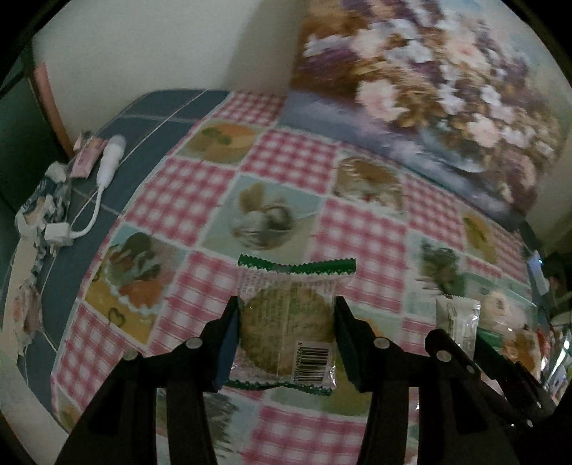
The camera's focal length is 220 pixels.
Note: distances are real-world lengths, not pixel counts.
1. What distance separates the point at x=384, y=163 from the point at x=325, y=132? Round it. Write numbers in words.
Twelve centimetres
2. What distance separates the point at x=265, y=280 from the point at x=353, y=252? Round it. Write numbers in words.
Seventeen centimetres
3. What distance separates the point at x=309, y=343 from the point at x=241, y=302? Round it. Write numbers in words.
Four centimetres
4. Let me know the depth of the point at x=384, y=163. Round it. Write numbers in words.
Thirty-three centimetres
5. Camera-wise, the point at x=309, y=343 or the point at x=435, y=145, which is closer?
The point at x=309, y=343
